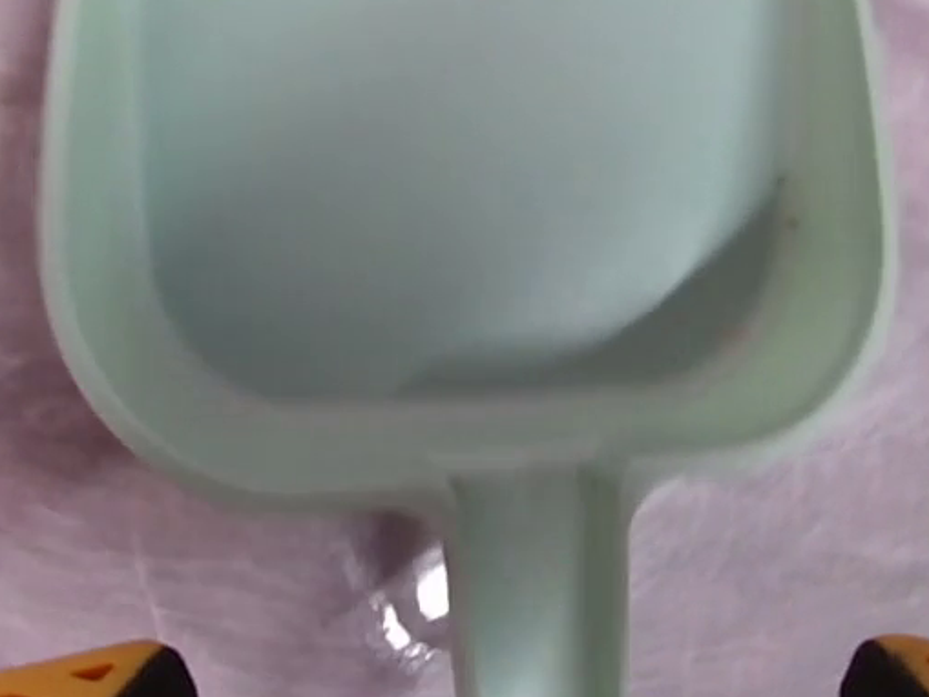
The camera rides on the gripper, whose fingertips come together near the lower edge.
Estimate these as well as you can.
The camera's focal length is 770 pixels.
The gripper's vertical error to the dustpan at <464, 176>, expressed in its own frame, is 4.5 centimetres up.
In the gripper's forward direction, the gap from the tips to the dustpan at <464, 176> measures 7.1 centimetres.
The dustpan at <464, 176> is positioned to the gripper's left.
